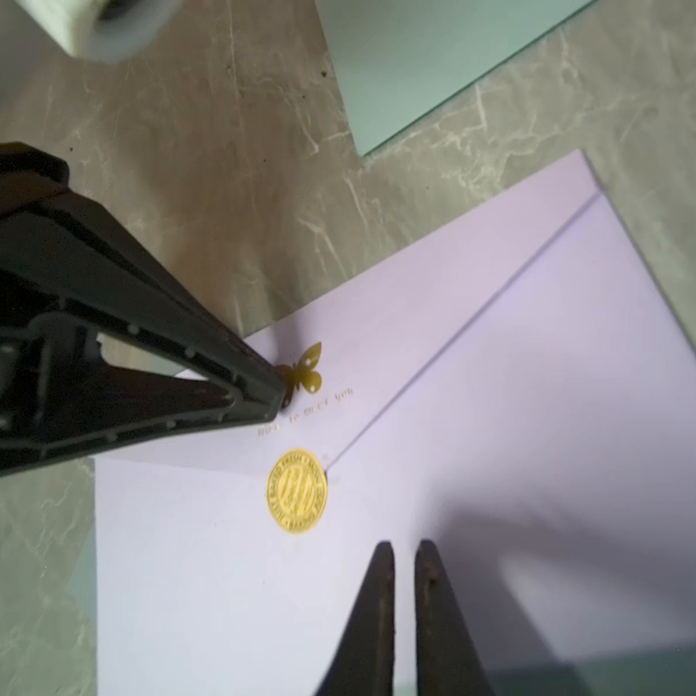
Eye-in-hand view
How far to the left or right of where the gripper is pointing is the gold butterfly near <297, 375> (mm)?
About 40 millimeters left.
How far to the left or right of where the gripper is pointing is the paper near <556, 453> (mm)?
About 37 millimeters right.
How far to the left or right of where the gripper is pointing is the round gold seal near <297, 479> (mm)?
About 37 millimeters left.
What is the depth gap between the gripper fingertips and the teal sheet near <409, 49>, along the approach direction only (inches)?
The teal sheet near <409, 49> is 5 inches ahead.
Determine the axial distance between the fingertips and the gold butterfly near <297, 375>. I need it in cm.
Still 6 centimeters.
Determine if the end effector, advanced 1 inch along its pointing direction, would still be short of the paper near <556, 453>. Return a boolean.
false
